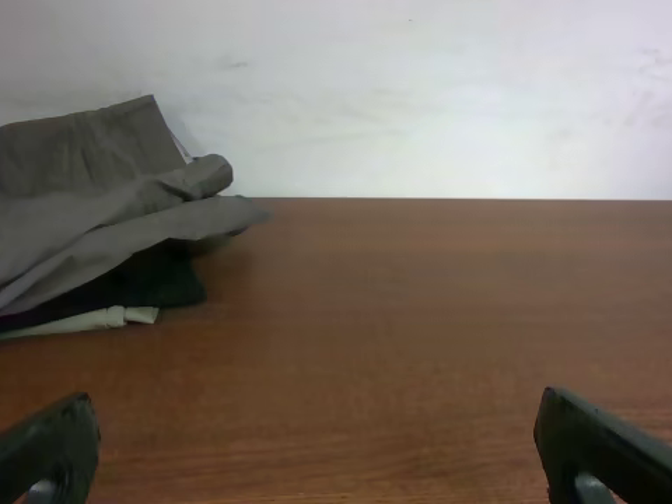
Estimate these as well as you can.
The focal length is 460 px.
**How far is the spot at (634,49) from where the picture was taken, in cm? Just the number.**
59.2

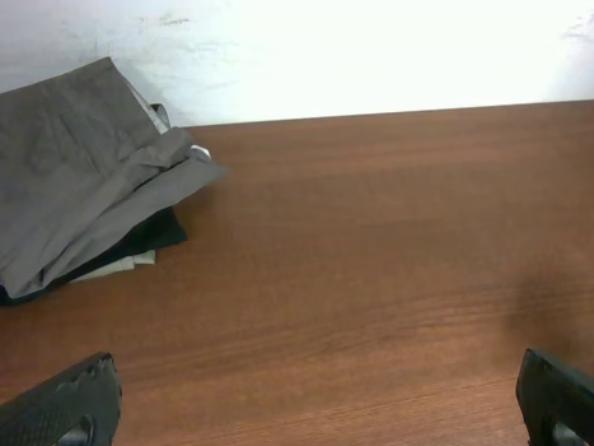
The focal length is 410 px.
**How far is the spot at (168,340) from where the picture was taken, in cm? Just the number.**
44.5

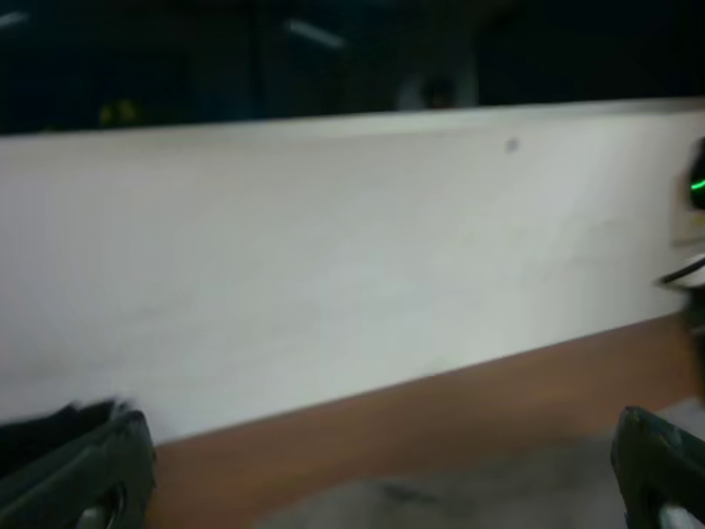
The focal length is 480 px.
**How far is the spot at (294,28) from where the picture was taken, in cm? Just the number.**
63.4

